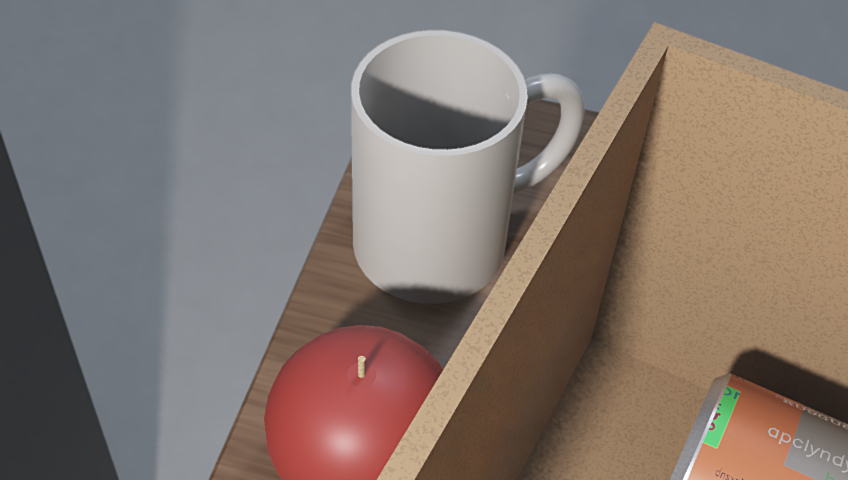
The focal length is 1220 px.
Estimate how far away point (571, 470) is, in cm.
47.7
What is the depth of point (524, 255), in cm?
33.1
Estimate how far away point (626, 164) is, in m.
0.41
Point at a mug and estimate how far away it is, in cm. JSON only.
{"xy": [451, 196], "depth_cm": 47.2}
